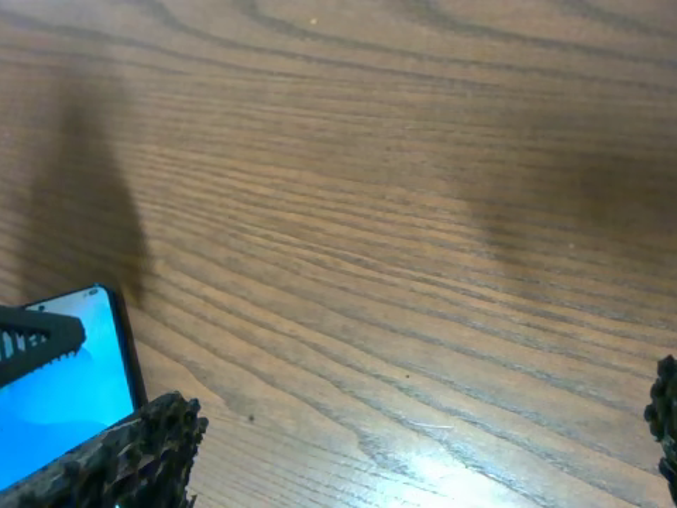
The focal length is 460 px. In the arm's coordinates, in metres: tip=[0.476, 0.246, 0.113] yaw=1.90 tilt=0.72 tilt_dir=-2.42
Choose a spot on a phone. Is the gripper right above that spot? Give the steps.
Phone: pixel (47, 411)
Going straight down, the gripper lands at: (490, 387)
Gap right in the image ≈ -0.240 m
Gap up in the image ≈ -0.017 m
Image right, in the arm's axes = (cos(yaw), sin(yaw)) = (cos(1.90), sin(1.90)) = (-0.323, 0.946)
Image up, in the arm's axes = (-sin(yaw), cos(yaw)) = (-0.946, -0.323)
Move = gap right × image right + gap up × image up = -0.240 × (-0.323, 0.946) + (-0.017) × (-0.946, -0.323) = (0.094, -0.222) m
Goal = tip + move = (0.476, 0.246) + (0.094, -0.222) = (0.570, 0.024) m
Length of the move = √(0.094² + (-0.222)²) = 0.241 m
Lined up (within 0.02 m)? 0.241 ≥ 0.02, so no
